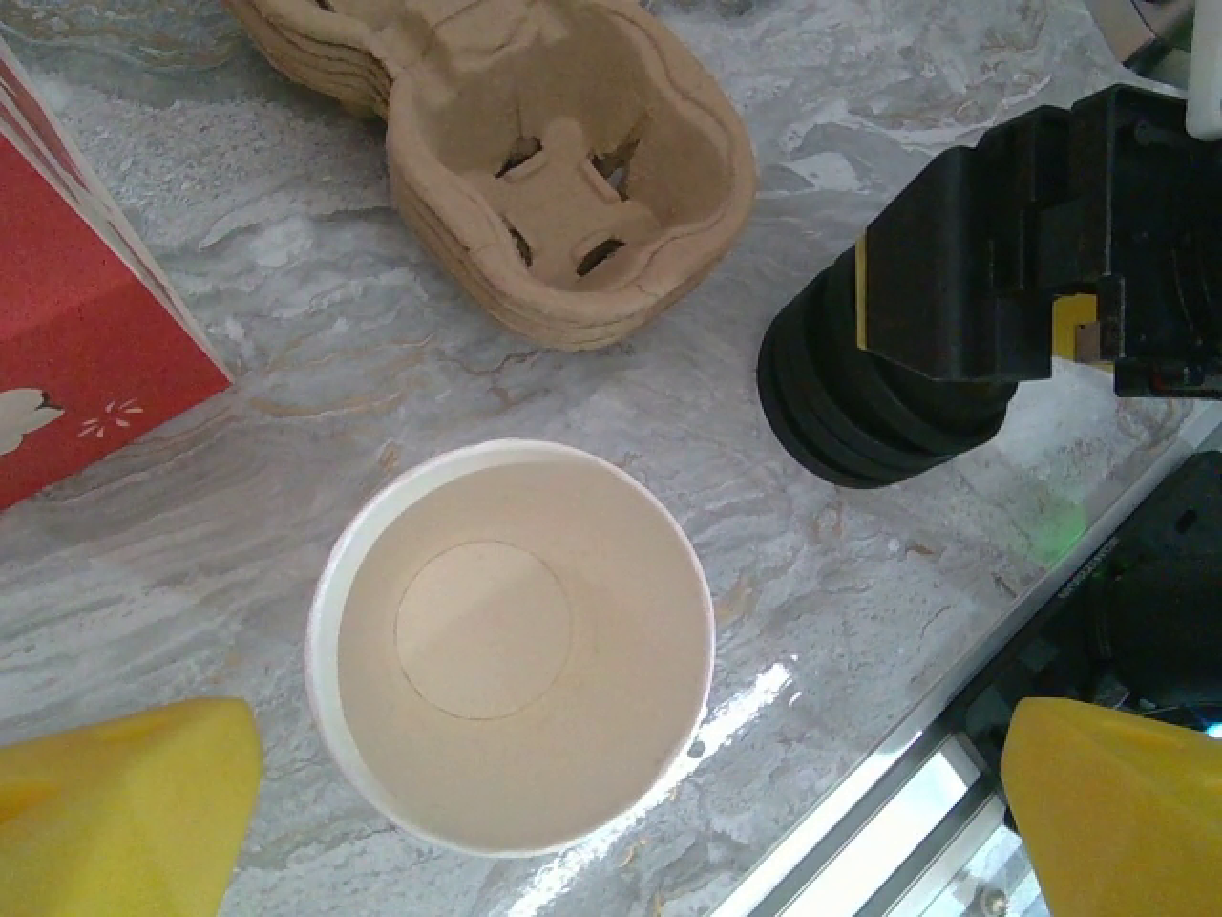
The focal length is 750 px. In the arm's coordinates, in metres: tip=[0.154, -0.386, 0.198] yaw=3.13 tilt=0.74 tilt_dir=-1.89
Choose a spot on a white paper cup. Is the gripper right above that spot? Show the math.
White paper cup: at (510, 640)
Where the gripper would land: (494, 681)
Error right in the picture ≈ 0.005 m
Error up in the picture ≈ 0.014 m
Picture right, in the arm's axes = (cos(yaw), sin(yaw)) = (cos(3.13), sin(3.13)) = (-1.000, 0.012)
Picture up, in the arm's axes = (-sin(yaw), cos(yaw)) = (-0.012, -1.000)
Move = error right × picture right + error up × picture up = 0.005 × (-1.000, 0.012) + 0.014 × (-0.012, -1.000) = (-0.005, -0.014) m
New position = tip + move = (0.154, -0.386) + (-0.005, -0.014) = (0.149, -0.400) m
Length of the move = √((-0.005)² + (-0.014)²) = 0.015 m
Lined up (within 0.02 m)? 0.015 < 0.02, so yes
